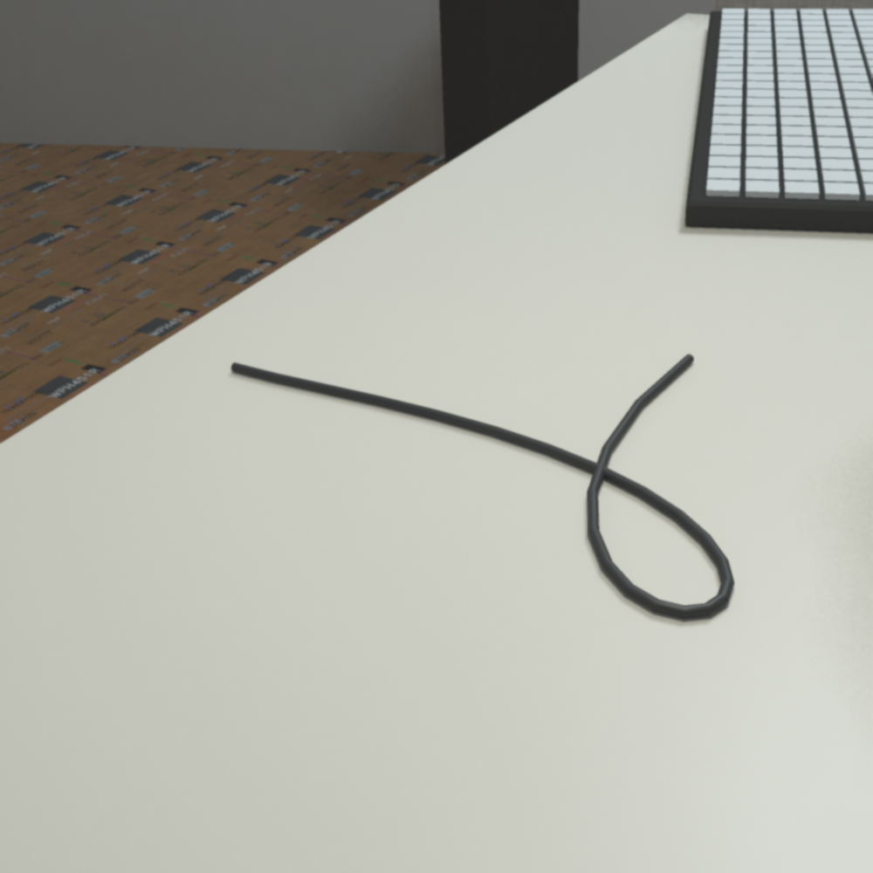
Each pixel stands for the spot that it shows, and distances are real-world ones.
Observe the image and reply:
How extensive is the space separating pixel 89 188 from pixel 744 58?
3106 mm

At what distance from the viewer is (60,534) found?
17.32 inches

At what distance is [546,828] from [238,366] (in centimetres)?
27.2

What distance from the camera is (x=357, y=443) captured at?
1.592 feet

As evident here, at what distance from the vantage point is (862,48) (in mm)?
900

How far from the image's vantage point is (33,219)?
11.541 ft

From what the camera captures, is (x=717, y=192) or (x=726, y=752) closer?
(x=726, y=752)

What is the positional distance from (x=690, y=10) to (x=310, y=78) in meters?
1.091

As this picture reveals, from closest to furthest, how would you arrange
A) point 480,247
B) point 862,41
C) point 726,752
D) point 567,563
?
point 726,752 < point 567,563 < point 480,247 < point 862,41

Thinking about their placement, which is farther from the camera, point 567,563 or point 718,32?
point 718,32

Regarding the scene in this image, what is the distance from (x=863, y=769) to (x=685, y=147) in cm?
50.8

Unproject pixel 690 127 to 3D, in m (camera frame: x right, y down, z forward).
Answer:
(0.154, -0.187, 0.806)

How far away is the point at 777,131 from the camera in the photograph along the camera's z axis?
2.448 ft

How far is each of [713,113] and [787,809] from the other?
0.534 m

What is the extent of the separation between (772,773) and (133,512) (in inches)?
9.02

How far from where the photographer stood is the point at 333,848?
31.6 centimetres

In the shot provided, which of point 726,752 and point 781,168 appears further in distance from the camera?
point 781,168

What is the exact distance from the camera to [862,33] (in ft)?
3.031

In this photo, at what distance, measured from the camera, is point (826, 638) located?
377 mm

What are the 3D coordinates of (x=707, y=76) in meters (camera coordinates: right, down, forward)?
(0.174, -0.232, 0.854)

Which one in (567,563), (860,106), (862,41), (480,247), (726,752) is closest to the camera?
(726,752)

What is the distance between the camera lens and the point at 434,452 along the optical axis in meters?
0.477

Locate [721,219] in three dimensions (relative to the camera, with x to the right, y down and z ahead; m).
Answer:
(0.140, -0.107, 0.654)
